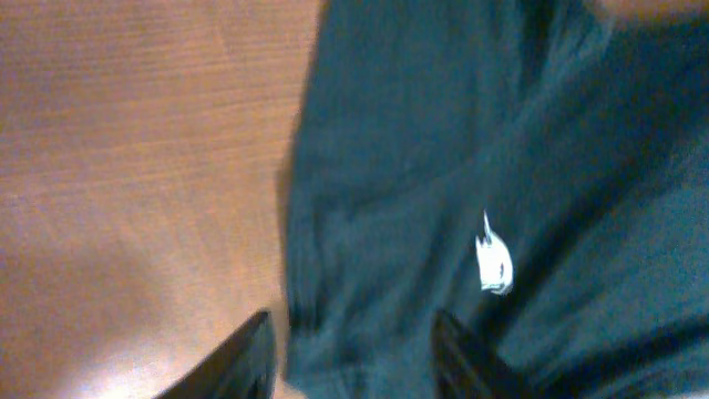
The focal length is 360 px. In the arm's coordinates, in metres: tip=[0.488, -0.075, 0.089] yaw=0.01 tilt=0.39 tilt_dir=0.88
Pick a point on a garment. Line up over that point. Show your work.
Garment: at (511, 111)
Spot straight below the gripper: (306, 234)
Gap right in the image: about 0.118 m
Gap up in the image: about 0.067 m
Image right, in the arm's axes = (cos(yaw), sin(yaw)) = (cos(0.01), sin(0.01)) = (1.000, 0.010)
Image up, in the arm's axes = (-sin(yaw), cos(yaw)) = (-0.010, 1.000)
Move = gap right * image right + gap up * image up = 0.118 * (1.000, 0.010) + 0.067 * (-0.010, 1.000) = (0.117, 0.068) m
New position = tip + move = (0.488, -0.075) + (0.117, 0.068) = (0.605, -0.007) m
Length of the move = sqrt(0.117^2 + 0.068^2) = 0.135 m
Already lined up (within 0.02 m)? 0.135 >= 0.02, so no
